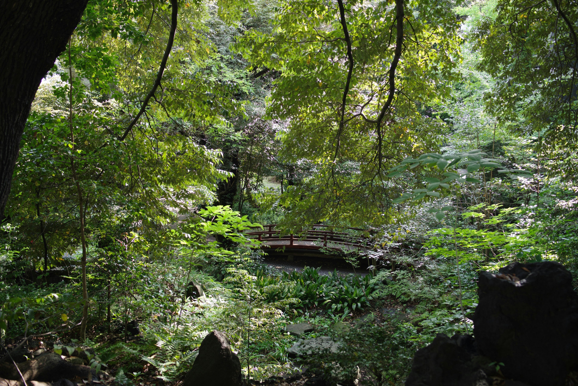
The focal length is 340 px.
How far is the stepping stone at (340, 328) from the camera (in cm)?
465.6
